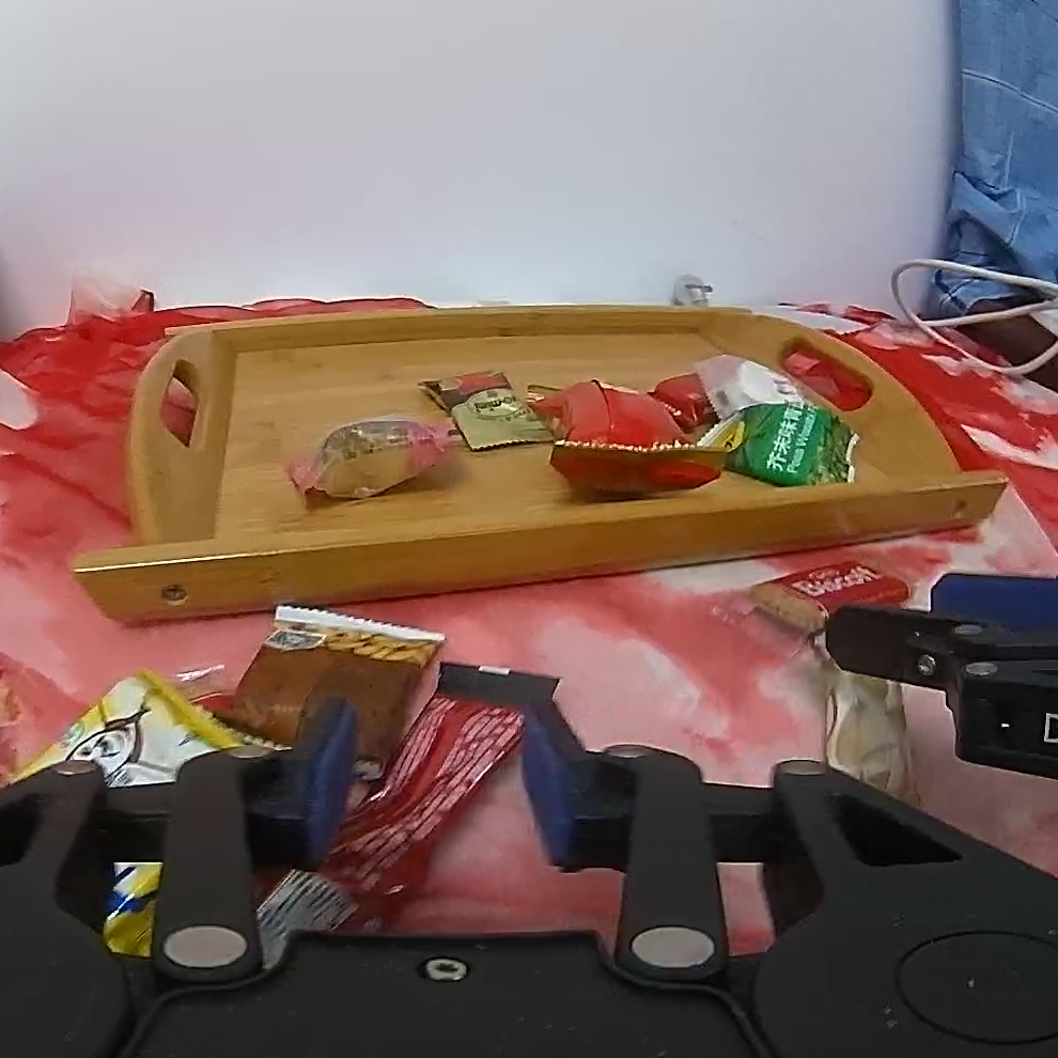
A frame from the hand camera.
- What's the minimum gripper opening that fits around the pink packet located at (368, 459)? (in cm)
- My estimate is 2.9 cm.
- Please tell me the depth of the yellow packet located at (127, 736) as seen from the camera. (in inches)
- The camera is 7.3 in from the yellow packet located at (127, 736).
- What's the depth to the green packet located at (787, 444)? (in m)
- Estimated at 0.311 m.
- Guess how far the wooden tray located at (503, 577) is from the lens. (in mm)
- About 263 mm.
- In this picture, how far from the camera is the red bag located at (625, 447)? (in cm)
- Its depth is about 27.1 cm.
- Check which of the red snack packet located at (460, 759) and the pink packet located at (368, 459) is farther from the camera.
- The pink packet.
